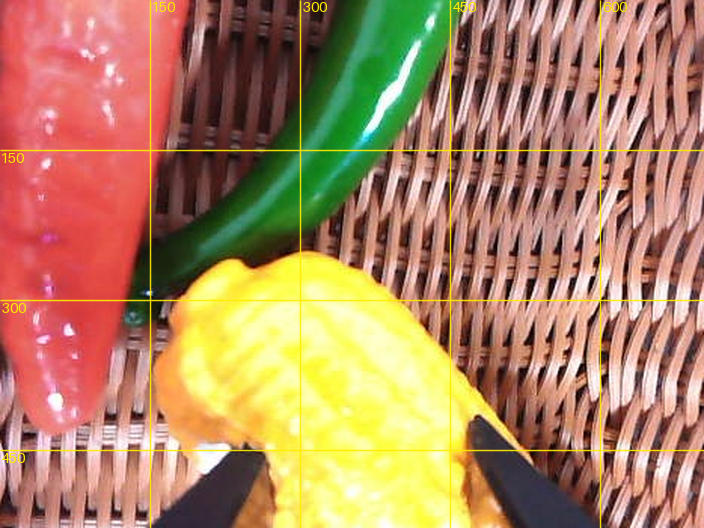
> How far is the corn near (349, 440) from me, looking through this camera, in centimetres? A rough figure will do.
I'd estimate 11 cm.
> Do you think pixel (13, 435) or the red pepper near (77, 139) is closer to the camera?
The red pepper near (77, 139) is nearer the lens.
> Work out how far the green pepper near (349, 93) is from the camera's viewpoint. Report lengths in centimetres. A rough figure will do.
Around 12 cm.
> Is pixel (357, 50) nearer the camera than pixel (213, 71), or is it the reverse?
Pretty sure it's pixel (357, 50).
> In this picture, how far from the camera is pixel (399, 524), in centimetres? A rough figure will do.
That's 11 cm.
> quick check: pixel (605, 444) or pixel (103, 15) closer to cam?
Pixel (103, 15) sits closer.
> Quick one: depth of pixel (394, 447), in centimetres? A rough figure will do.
Roughly 11 cm.
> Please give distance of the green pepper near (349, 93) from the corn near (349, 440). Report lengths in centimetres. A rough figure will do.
Best guess: 6 cm.
